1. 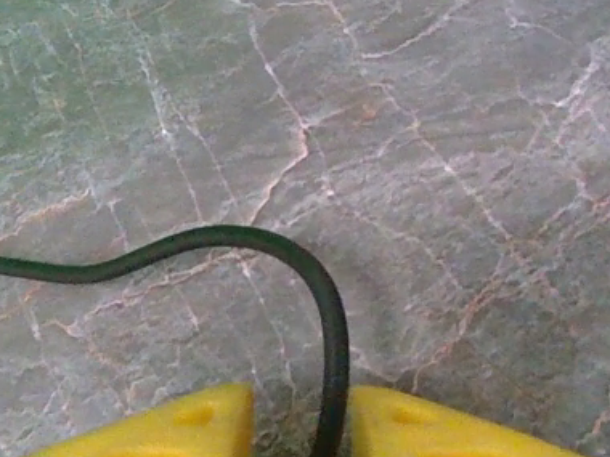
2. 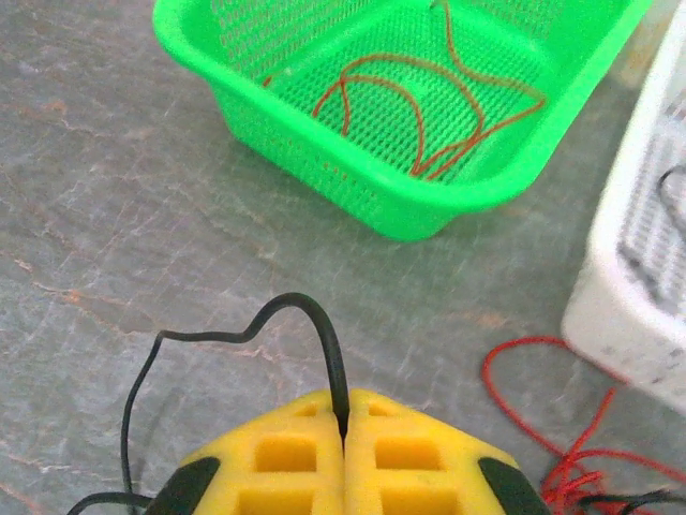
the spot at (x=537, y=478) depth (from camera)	9 inches
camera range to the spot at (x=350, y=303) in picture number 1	4 inches
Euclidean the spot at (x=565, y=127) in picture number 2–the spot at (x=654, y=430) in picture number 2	8 inches
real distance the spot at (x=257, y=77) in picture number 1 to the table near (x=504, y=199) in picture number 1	2 inches
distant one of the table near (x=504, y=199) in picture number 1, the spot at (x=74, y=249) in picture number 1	the spot at (x=74, y=249) in picture number 1
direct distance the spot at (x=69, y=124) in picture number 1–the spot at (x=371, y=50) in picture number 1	2 inches
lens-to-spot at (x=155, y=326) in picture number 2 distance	10 inches
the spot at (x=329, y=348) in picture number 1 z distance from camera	4 inches
